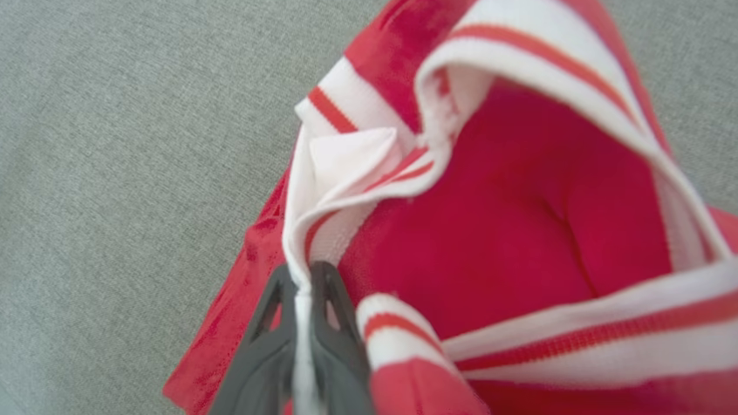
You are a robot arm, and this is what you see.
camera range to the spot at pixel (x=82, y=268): 18.6 centimetres.
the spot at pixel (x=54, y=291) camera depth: 18.7 centimetres.
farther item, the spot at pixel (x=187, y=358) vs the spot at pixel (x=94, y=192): The spot at pixel (x=94, y=192).
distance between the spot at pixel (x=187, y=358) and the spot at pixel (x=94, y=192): 9.9 centimetres.
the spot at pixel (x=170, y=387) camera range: 15.6 centimetres.
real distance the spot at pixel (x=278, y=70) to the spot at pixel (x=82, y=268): 13.0 centimetres.
